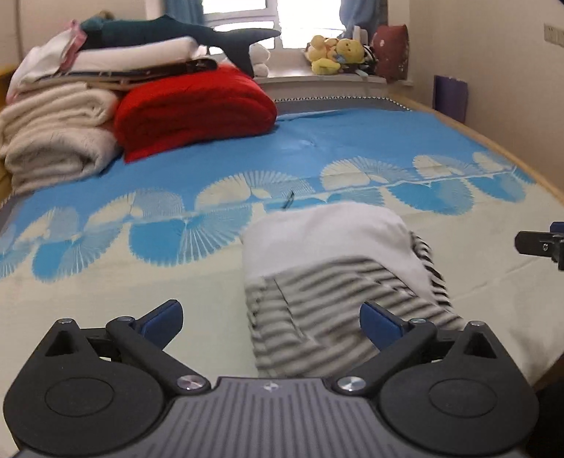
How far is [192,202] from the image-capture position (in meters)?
0.61

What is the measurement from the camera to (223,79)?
33.25 inches

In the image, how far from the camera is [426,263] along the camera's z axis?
0.36 meters

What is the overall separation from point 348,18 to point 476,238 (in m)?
1.99

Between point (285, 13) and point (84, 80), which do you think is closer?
point (84, 80)

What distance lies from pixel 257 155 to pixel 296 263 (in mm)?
550

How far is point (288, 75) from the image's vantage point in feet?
4.22

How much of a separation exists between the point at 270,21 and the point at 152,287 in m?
2.32

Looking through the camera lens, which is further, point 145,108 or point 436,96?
point 436,96

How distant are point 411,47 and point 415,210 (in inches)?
54.31

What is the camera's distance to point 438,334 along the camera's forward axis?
3.28 inches

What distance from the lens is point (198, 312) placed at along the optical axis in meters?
0.37

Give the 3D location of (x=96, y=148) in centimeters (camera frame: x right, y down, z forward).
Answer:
(-64.0, -28.8, 76.0)

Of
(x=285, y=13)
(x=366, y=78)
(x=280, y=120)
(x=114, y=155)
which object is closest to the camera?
(x=114, y=155)

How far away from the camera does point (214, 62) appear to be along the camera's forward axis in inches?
34.06

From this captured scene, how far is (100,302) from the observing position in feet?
1.24

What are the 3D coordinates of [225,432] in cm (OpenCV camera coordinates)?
(-1.1, 4.1, 4.3)

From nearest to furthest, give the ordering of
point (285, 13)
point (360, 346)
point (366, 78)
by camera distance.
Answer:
point (360, 346)
point (366, 78)
point (285, 13)

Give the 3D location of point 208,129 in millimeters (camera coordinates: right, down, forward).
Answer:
(-260, -356, 904)

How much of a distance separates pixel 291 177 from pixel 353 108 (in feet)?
2.54

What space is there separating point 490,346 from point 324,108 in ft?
4.24

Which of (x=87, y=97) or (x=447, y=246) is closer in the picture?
(x=447, y=246)

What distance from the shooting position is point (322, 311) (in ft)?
0.97
